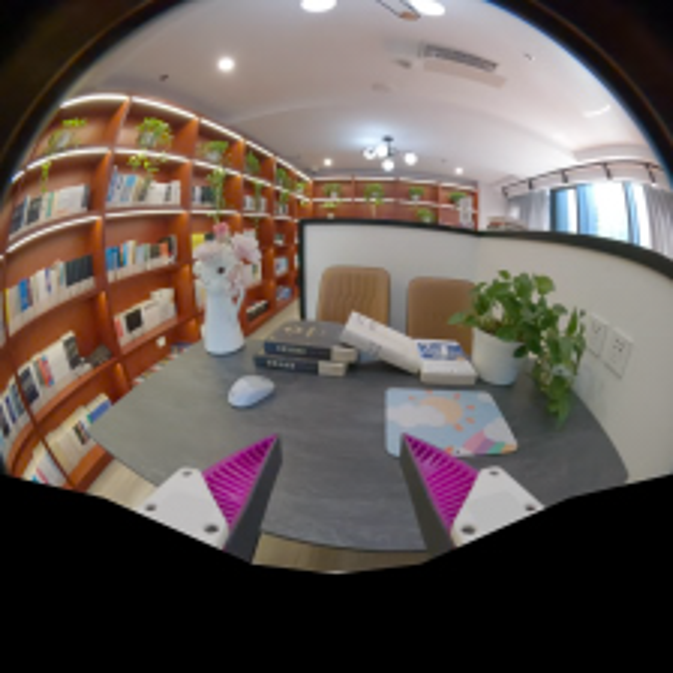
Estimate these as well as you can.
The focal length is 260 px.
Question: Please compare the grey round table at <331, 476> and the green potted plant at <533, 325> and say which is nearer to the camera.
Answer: grey round table

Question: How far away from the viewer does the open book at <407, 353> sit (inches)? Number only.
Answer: 25

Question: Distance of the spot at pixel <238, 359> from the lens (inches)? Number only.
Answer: 28

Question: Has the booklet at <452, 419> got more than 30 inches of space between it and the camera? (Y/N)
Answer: N

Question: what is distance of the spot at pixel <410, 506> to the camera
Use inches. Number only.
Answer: 12

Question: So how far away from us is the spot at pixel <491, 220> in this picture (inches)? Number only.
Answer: 47

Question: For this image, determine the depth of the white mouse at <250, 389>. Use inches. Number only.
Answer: 20

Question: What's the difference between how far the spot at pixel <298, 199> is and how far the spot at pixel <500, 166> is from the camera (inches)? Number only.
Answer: 57

